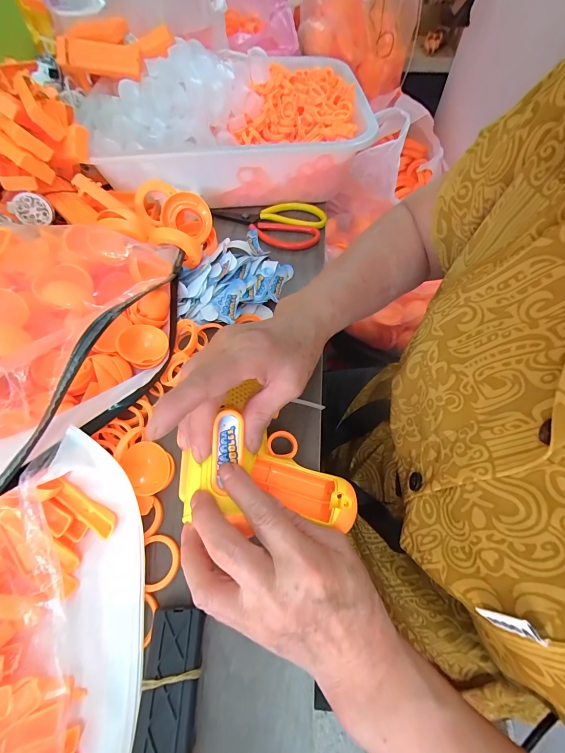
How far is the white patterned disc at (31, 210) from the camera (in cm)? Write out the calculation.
Endpoints: (8, 209), (54, 209)
True span ≈ 5.2 cm
Span in the image = 54 - 8 = 46 px
Focal length ≈ 310 px
Distance = focal length × true span / span in the image = 310 × 5.2 / 46 = 35.0 cm
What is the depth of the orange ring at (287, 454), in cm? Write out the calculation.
Endpoints: (265, 444), (298, 444)
True span ≈ 2.5 cm
Span in the image = 298 - 265 = 33 px
Distance = focal length × true span / span in the image = 310 × 2.5 / 33 = 23.5 cm
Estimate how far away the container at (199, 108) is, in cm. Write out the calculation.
Endpoints: (77, 109), (370, 145)
True span ≈ 41.5 cm
Span in the image = √((370 - 77)² + (145 - 109)²) = 295 px
Distance = focal length × true span / span in the image = 310 × 41.5 / 295 = 43.6 cm
